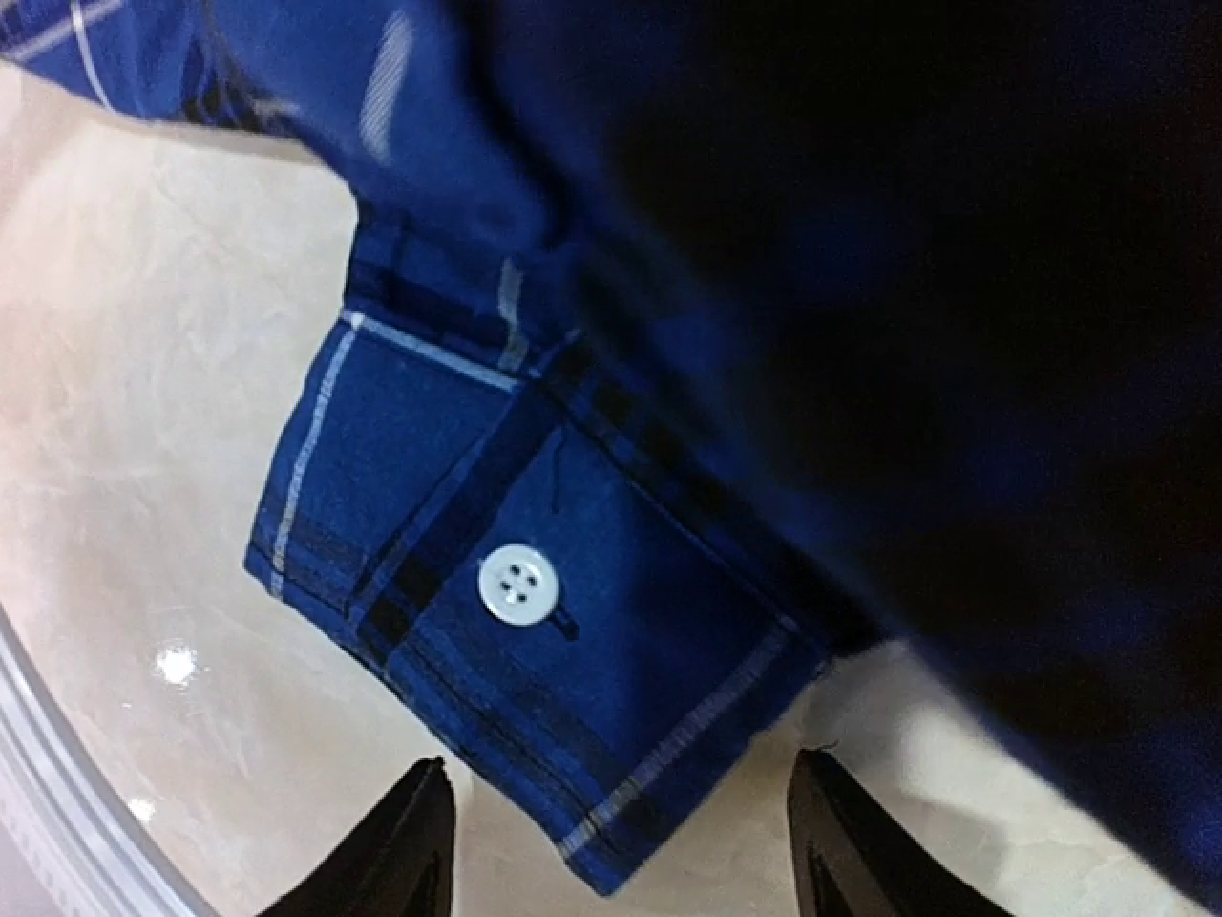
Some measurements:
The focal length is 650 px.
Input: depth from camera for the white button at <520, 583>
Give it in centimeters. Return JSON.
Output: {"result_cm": 9.7}
